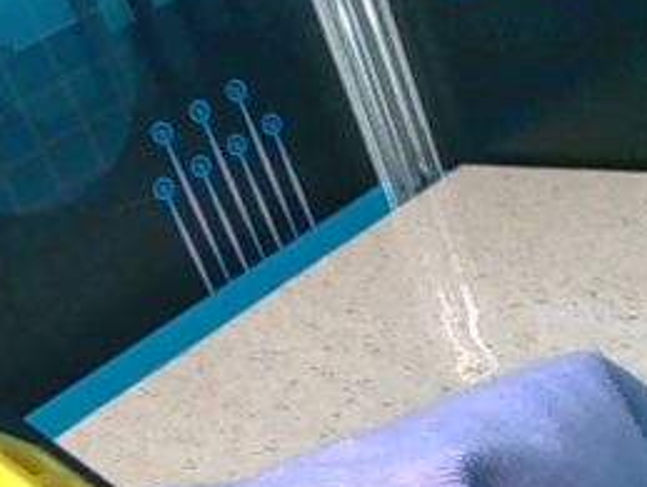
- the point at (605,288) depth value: 57.9 cm
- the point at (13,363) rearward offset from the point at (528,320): 12.4 cm
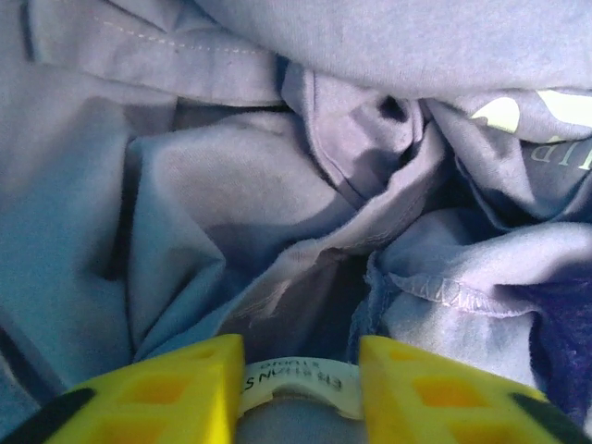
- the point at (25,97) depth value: 11.0 cm
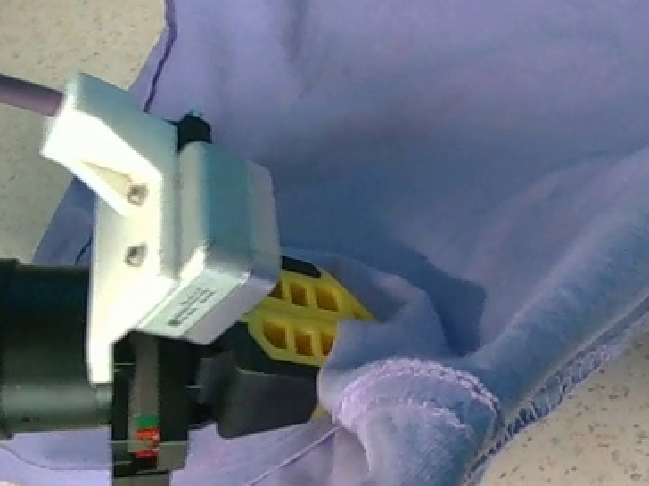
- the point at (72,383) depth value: 22.8 cm
